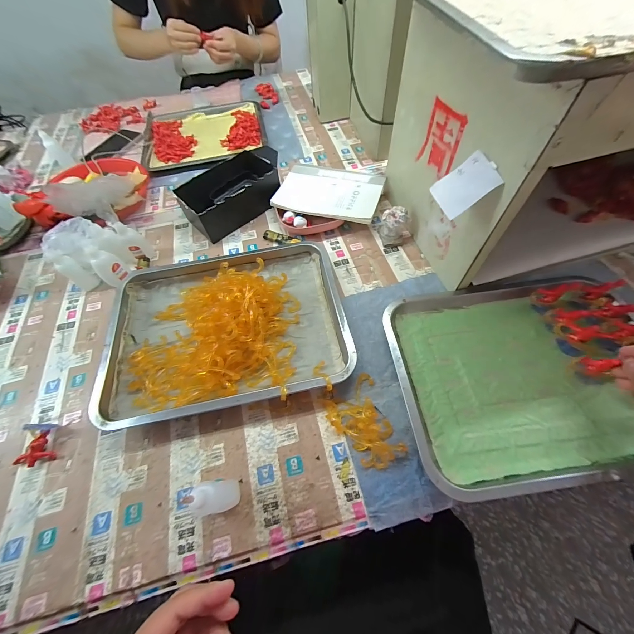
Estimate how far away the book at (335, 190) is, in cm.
52.9
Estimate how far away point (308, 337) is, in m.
0.378
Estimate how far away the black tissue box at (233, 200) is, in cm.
54.5
